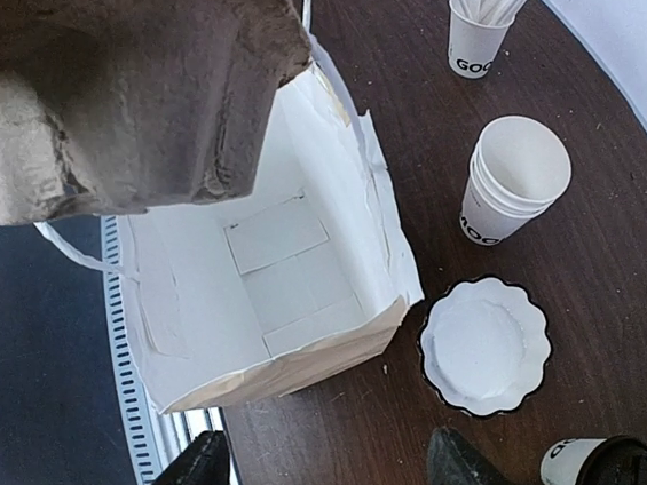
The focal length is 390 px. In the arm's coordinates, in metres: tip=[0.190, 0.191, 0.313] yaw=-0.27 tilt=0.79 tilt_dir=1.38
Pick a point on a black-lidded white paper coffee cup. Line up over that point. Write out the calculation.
Black-lidded white paper coffee cup: pixel (602, 477)
Going straight down, the gripper lands at: (351, 406)
Offset right in the image ≈ 0.209 m
Offset up in the image ≈ -0.081 m
Image right, in the arm's axes = (cos(yaw), sin(yaw)) = (cos(-0.27), sin(-0.27)) = (0.964, -0.267)
Image up, in the arm's axes = (-sin(yaw), cos(yaw)) = (0.267, 0.964)
Move = offset right * image right + offset up * image up = 0.209 * (0.964, -0.267) + (-0.081) * (0.267, 0.964) = (0.180, -0.134) m
Target = tip + move = (0.190, 0.191) + (0.180, -0.134) = (0.370, 0.057) m
Length of the move = sqrt(0.180^2 + (-0.134)^2) = 0.224 m
Already lined up (within 0.02 m)? 0.224 >= 0.02, so no
